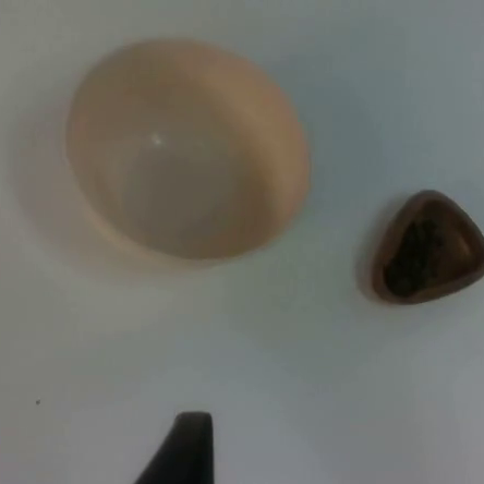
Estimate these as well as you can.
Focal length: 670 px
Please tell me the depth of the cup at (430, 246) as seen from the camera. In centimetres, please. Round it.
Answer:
around 48 centimetres
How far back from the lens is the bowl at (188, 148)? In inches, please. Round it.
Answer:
around 18 inches
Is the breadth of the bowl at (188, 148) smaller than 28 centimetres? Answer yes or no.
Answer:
yes
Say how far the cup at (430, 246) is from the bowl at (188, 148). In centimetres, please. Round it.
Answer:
around 18 centimetres
